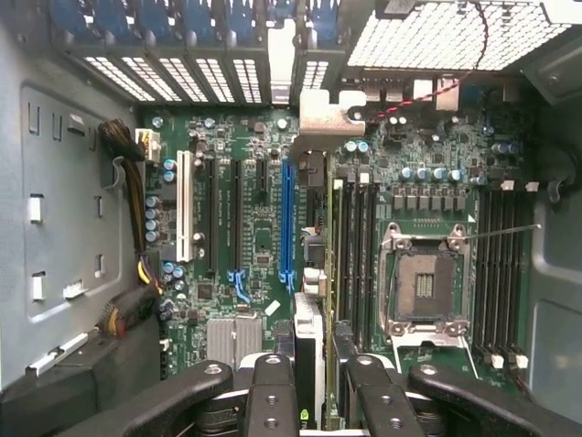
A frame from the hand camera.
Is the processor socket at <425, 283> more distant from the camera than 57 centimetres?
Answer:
No
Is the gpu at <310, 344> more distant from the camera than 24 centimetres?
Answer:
No
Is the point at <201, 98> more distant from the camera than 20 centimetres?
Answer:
Yes
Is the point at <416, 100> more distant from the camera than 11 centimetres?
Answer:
Yes
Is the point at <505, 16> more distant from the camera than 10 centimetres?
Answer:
Yes
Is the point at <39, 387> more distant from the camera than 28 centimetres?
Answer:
No
